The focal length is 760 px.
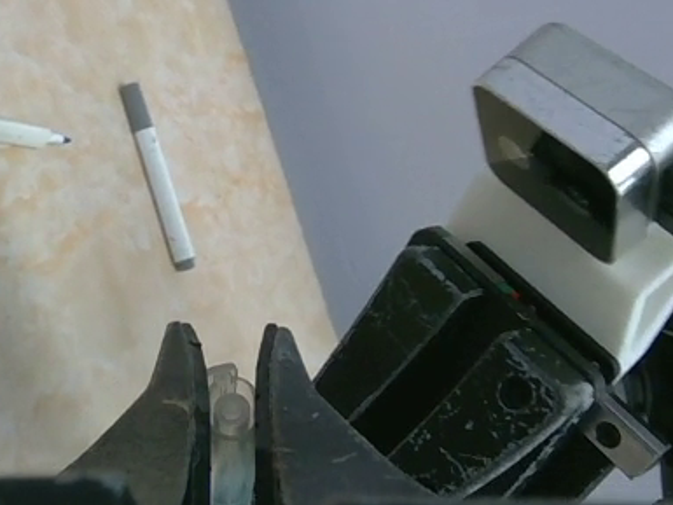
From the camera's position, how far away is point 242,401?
104 millimetres

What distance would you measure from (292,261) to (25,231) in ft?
0.902

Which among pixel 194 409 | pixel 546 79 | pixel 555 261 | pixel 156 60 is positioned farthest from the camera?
pixel 156 60

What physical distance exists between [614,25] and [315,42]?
24.6cm

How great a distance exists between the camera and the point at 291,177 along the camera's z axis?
71.6 cm

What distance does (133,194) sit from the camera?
0.449 meters

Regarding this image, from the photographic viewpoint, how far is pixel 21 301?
351mm

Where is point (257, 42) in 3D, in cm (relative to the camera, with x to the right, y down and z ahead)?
(-7.6, -19.7, 70.3)

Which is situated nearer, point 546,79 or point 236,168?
point 546,79

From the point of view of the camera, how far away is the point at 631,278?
18.2 cm

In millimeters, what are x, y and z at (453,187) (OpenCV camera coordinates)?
(97, -55, 663)

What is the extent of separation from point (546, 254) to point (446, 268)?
2.4cm

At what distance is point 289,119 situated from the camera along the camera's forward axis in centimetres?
70.9

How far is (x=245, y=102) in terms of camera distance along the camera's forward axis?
23.91 inches

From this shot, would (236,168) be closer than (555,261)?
No

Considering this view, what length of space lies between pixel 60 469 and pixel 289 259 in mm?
290

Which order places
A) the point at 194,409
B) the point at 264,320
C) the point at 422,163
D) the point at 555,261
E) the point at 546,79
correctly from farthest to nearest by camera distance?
the point at 422,163
the point at 264,320
the point at 555,261
the point at 546,79
the point at 194,409

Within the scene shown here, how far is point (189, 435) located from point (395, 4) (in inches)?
24.32

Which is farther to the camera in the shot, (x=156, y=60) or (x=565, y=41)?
(x=156, y=60)

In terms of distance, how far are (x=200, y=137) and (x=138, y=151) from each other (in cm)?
7.7

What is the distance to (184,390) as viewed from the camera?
10.3cm

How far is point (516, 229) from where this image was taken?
19.8 centimetres

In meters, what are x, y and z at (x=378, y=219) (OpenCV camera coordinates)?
(0.035, -0.030, 0.693)
